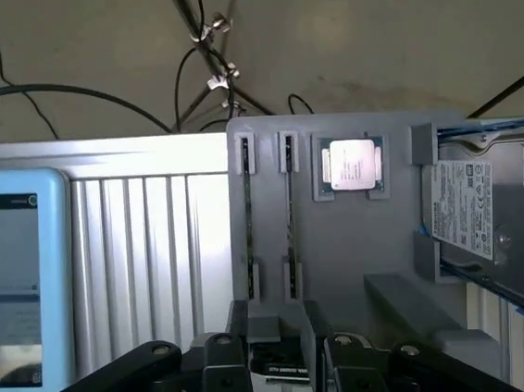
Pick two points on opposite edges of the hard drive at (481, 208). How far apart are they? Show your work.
True size ≈ 10.1 cm
Edge pixels: (481, 132), (481, 285)
Size in the image = 285 - 132 = 153 px
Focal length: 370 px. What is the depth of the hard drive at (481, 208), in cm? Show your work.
Depth = focal length × true size / size in the image = 370 × 10.1 / 153 = 24.4 cm
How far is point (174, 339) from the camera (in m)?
0.33
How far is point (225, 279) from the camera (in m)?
0.33
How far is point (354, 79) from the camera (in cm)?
115.5
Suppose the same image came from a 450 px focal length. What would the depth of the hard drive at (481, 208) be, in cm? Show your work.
Depth = focal length × true size / size in the image = 450 × 10.1 / 153 = 29.7 cm
